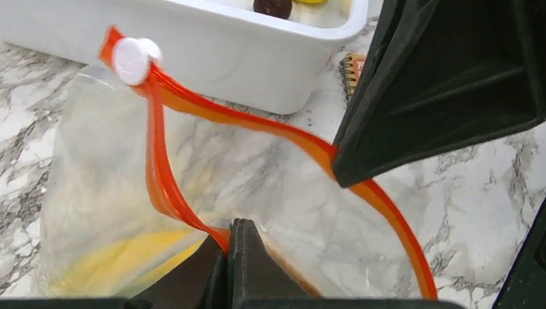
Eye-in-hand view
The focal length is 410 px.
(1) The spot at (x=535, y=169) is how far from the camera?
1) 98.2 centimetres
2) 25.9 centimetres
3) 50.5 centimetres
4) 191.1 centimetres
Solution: 3
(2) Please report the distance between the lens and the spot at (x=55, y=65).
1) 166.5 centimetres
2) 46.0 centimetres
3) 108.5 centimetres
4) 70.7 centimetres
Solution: 2
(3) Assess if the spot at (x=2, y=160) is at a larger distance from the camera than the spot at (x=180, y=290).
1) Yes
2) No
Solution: 1
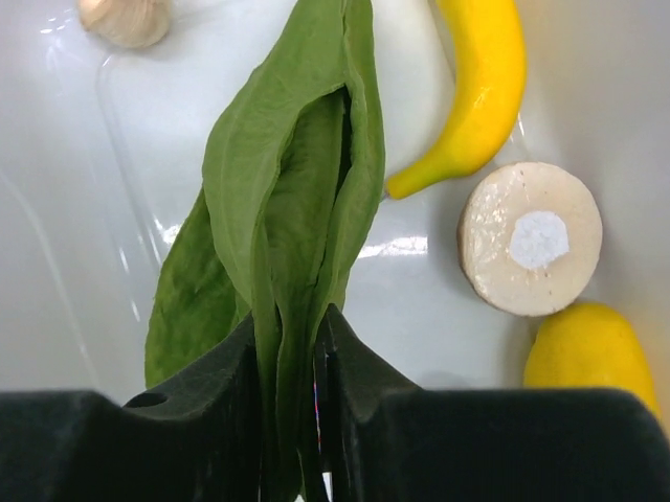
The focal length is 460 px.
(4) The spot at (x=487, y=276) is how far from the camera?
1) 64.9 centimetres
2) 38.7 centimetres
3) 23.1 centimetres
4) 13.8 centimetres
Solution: 3
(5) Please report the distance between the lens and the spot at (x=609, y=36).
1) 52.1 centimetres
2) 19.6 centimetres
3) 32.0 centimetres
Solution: 2
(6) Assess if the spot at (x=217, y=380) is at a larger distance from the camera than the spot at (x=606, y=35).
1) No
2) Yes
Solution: 1
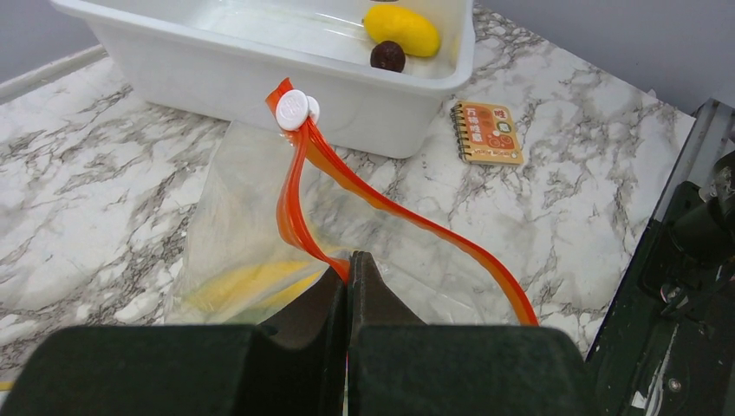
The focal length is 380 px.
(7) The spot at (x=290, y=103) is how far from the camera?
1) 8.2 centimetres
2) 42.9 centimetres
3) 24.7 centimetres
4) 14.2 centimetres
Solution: 4
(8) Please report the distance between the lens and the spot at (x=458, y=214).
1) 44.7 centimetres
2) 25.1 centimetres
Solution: 1
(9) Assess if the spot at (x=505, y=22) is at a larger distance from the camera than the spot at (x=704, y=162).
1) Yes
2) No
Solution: 1
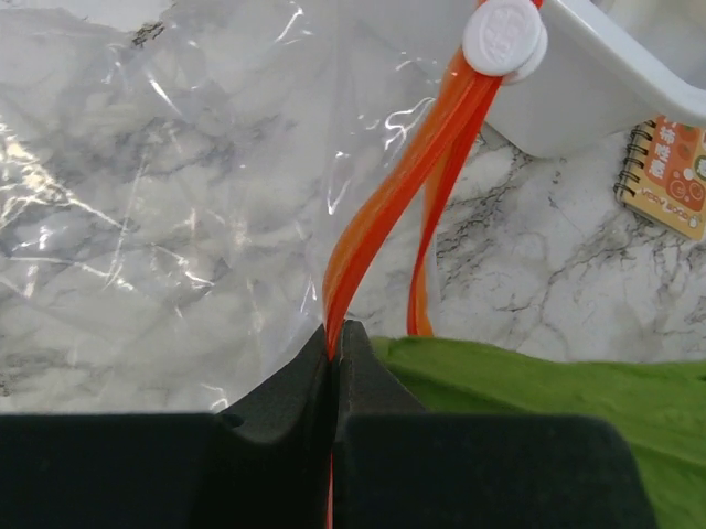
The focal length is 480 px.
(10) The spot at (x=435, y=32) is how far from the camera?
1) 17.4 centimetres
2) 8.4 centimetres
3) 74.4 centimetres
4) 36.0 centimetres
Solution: 4
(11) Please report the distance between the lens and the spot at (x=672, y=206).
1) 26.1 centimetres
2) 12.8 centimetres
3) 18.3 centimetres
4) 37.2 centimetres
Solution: 4
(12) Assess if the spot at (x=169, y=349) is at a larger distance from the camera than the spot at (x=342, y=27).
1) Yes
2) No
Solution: 2
